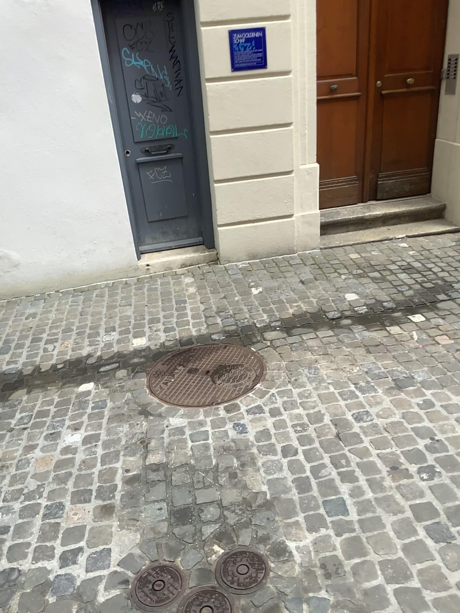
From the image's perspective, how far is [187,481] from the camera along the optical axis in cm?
219

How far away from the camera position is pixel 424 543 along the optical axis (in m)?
1.78

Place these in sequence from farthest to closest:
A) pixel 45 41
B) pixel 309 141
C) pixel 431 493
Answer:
pixel 309 141 > pixel 45 41 > pixel 431 493

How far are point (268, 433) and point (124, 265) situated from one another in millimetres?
2419

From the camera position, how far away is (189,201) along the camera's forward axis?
14.7 ft

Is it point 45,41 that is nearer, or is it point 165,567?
point 165,567

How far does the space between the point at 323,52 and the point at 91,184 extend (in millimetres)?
2540

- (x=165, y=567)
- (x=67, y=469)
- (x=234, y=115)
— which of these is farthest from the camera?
(x=234, y=115)

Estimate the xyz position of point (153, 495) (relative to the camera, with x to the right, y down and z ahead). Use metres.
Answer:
(-0.32, 0.82, 2.13)

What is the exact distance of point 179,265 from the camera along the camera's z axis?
4449 millimetres

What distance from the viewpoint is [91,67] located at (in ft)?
12.0

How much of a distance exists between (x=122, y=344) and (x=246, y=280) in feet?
3.94

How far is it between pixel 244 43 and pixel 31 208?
2.05 meters

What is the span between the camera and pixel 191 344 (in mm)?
3359

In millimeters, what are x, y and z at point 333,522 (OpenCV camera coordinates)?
(390, 833, 1914)

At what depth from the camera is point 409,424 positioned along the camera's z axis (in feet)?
7.79

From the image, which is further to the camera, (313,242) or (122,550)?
(313,242)

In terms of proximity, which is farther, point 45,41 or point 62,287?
point 62,287

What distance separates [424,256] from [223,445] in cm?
279

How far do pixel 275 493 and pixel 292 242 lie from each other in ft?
9.25

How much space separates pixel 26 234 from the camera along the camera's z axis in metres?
4.08

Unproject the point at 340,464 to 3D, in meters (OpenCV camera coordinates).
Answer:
(0.48, 0.70, 2.18)

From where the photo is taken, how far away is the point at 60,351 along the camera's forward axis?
3428 mm
